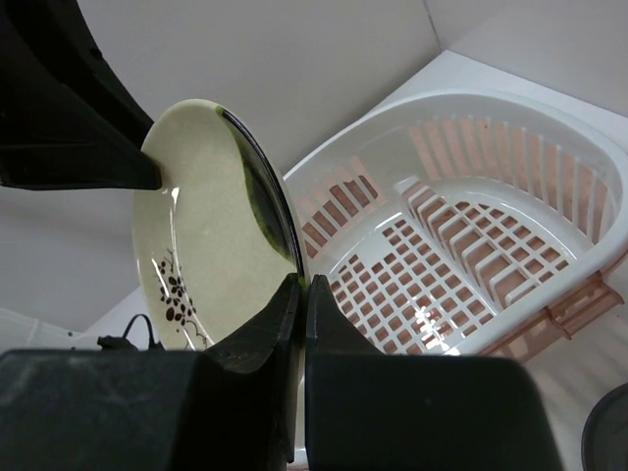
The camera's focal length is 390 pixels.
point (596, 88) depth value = 49.7 cm
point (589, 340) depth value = 37.5 cm
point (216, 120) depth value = 15.9 cm
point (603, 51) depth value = 44.7 cm
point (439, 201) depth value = 50.5 cm
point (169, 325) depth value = 22.1 cm
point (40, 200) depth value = 67.5 cm
